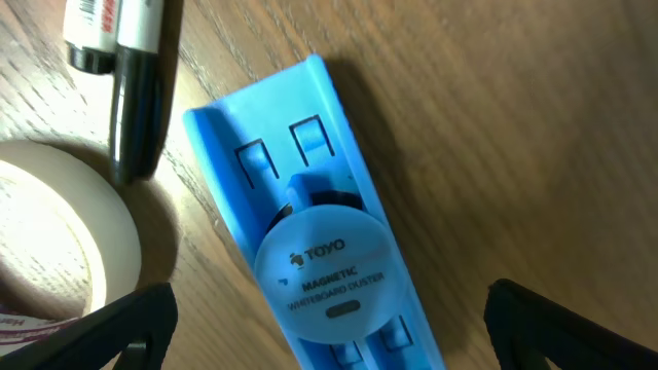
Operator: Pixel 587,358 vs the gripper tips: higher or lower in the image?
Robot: Pixel 587,358 is lower in the image.
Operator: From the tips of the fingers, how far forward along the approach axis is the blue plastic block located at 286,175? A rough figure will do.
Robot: Around 4 centimetres to go.
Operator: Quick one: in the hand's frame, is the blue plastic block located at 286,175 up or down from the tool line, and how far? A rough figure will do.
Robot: Move 2 centimetres up.
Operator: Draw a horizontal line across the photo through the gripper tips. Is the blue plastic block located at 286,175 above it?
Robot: Yes.
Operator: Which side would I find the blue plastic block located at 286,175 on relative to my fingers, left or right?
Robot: The answer is left.
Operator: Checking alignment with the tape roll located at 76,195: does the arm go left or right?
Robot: Easy: left.
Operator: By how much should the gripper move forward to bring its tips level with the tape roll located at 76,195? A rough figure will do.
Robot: Roughly 4 centimetres ahead of the tips.
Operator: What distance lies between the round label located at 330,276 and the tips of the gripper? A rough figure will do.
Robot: About 2 centimetres straight-line.
